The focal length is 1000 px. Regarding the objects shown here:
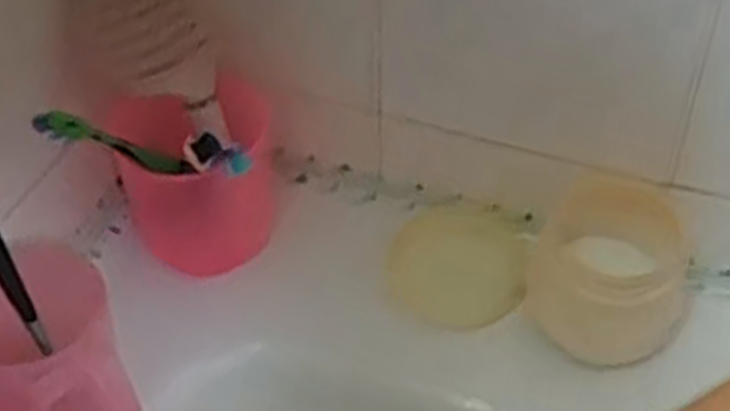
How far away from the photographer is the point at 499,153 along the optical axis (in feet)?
2.17

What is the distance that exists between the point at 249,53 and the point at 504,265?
0.756ft

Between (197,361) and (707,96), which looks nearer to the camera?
(707,96)

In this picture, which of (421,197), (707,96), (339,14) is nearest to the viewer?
(707,96)

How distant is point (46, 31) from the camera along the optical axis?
0.61 m

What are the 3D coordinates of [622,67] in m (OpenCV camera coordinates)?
(0.150, -0.081, 0.571)

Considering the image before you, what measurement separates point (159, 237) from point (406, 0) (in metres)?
0.24

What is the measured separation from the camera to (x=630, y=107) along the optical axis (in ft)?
1.94

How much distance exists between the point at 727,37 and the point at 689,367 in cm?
26.7

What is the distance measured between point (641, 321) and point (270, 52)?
0.30m

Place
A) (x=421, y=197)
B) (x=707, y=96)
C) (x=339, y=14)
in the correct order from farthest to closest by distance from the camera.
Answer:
(x=421, y=197) > (x=339, y=14) > (x=707, y=96)

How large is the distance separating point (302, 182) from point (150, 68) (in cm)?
16.1

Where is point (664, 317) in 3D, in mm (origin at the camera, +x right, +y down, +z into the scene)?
(179, 67, 586)

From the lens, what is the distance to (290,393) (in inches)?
25.61

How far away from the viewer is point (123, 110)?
2.093 feet

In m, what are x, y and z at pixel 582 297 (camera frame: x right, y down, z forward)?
(0.129, 0.055, 0.584)

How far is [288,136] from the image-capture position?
72.7 cm

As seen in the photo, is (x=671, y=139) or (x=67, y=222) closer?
(x=671, y=139)

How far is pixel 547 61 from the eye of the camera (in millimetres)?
594

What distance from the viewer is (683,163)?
606 mm

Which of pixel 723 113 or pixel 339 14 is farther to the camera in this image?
pixel 339 14

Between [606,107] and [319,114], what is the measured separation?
0.21 meters

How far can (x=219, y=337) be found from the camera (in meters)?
0.65
